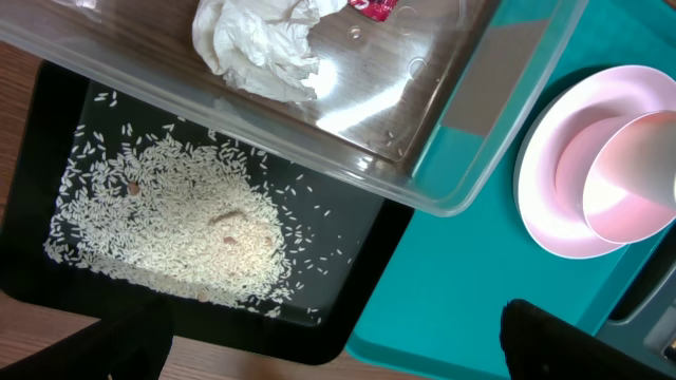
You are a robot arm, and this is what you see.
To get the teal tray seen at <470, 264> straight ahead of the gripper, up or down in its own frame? In the gripper frame, the vertical direction toward the teal tray seen at <470, 264> is down.
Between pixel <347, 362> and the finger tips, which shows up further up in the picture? The finger tips are further up in the picture.
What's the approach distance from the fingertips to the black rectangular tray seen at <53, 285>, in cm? Around 14.3 centimetres to go.
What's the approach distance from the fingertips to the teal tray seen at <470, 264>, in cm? Around 21.2 centimetres to go.
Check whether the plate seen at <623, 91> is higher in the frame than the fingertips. Yes.
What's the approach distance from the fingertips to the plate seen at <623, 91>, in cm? Around 24.5 centimetres to go.
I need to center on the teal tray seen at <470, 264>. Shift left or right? The answer is right.
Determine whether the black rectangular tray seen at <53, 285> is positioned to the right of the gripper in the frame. No
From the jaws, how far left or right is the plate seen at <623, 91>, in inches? Roughly 10.1 inches to the right for the plate seen at <623, 91>.
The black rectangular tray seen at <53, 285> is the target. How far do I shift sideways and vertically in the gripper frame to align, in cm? To center the black rectangular tray seen at <53, 285> on the tool axis, the gripper moves 23.2 centimetres to the left and 11.8 centimetres down.
